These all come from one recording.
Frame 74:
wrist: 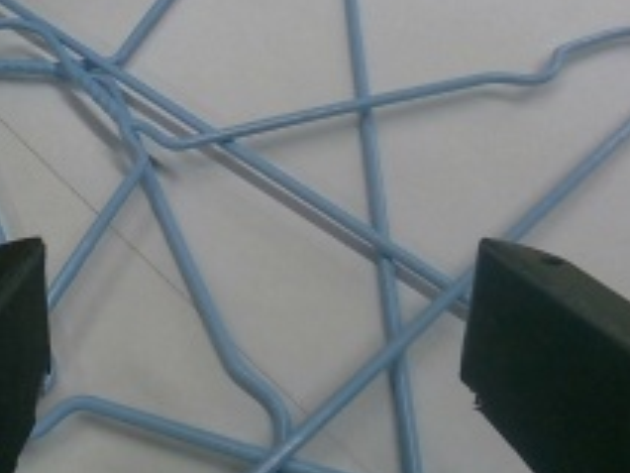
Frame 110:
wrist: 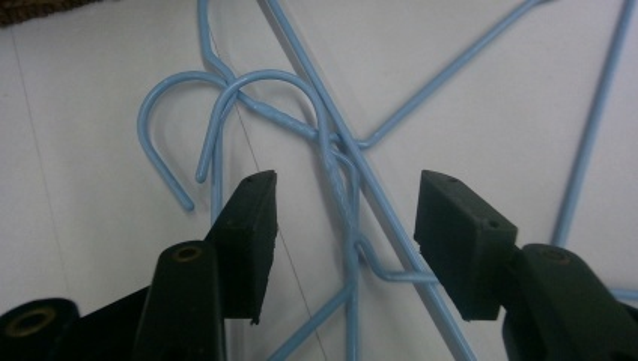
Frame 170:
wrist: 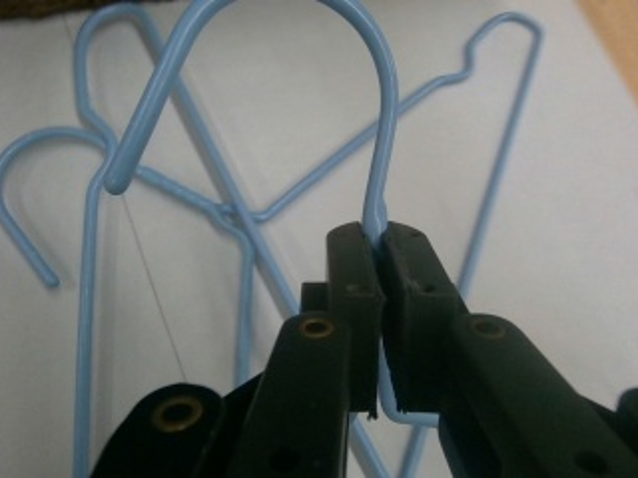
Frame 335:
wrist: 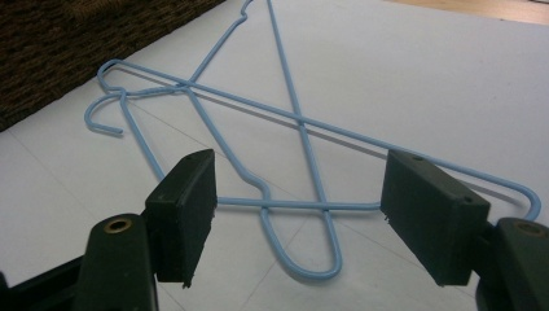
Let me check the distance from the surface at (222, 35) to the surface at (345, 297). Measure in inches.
12.4

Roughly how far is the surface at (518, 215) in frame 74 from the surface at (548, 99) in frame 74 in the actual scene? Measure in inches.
2.4

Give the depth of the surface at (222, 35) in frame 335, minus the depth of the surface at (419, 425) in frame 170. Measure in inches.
6.5

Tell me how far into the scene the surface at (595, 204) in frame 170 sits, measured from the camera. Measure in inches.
9.2

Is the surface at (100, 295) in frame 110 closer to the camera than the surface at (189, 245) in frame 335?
No.

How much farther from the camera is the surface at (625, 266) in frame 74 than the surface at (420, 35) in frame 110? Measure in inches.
2.5

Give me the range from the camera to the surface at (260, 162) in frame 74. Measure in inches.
9.1

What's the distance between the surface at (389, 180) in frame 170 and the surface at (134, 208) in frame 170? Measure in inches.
4.5

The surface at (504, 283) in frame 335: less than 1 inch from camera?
No.

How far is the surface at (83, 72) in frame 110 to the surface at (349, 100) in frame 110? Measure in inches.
5.1

